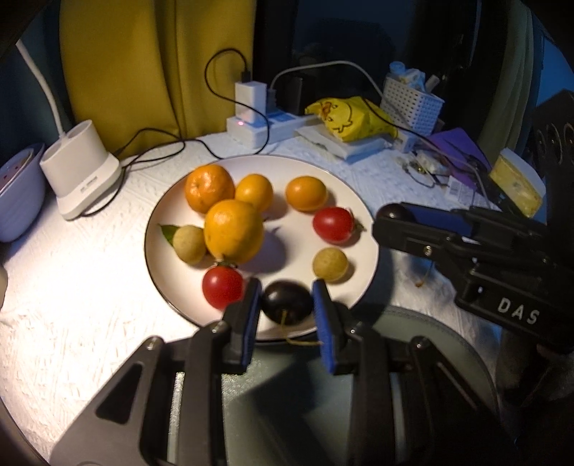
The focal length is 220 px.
* **the white plate seen at (293, 239) or the white basket seen at (413, 104) in front:** the white plate
* **the white basket seen at (413, 104) to the power strip seen at (258, 125) dist:** 28.0 cm
* **camera depth of the dark cherry seen at (286, 303):** 10.5 cm
* **the surface at (459, 227) observed depth:** 11.2 cm
* **estimated 3D distance, the yellow bag seen at (348, 118) to the dark cherry seen at (286, 303):** 26.0 cm
* **distance from camera to the grey-green round dish seen at (448, 344):** 12.4 cm
* **the surface at (382, 397) distance from viewpoint:** 4.3 cm
* **the surface at (286, 58) depth from viewpoint:** 30.0 cm
